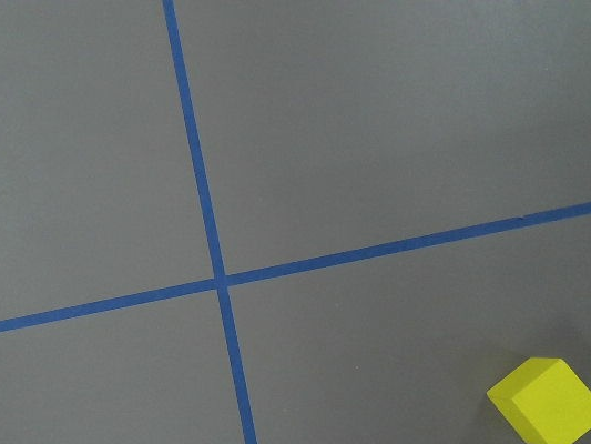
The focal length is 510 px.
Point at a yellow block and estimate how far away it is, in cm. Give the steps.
Pixel: (539, 403)
Opposite edges: (515, 430), (578, 377)
Apparent span = √((578 - 515)² + (430 - 377)²) = 82 px
True span ≈ 6.6 cm
Depth = focal length × true span / apparent span = 510 × 6.6 / 82 = 41.0 cm
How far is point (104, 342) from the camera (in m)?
0.455
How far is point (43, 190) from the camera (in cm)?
47.7
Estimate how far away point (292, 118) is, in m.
0.471
